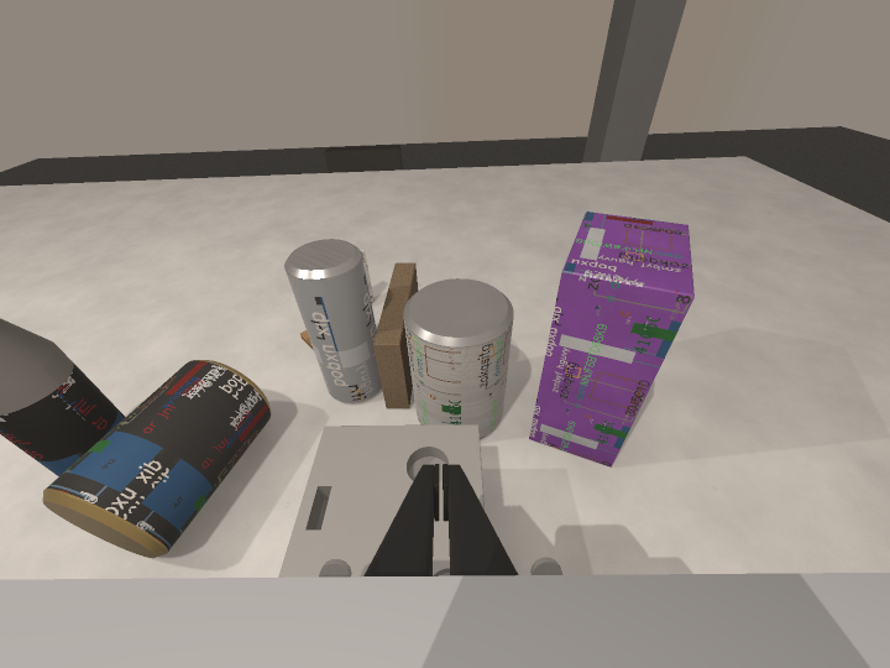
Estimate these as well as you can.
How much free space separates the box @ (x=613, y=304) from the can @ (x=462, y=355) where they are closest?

roughly 2.5 cm

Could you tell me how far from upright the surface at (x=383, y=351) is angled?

roughly 1°

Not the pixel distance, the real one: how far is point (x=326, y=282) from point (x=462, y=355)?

roughly 10.2 cm

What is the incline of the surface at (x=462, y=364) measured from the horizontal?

roughly 90°

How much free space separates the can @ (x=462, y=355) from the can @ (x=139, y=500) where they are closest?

roughly 11.0 cm

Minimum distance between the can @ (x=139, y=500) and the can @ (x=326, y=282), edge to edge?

roughly 4.6 cm

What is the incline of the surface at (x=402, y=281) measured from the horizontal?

roughly 0°

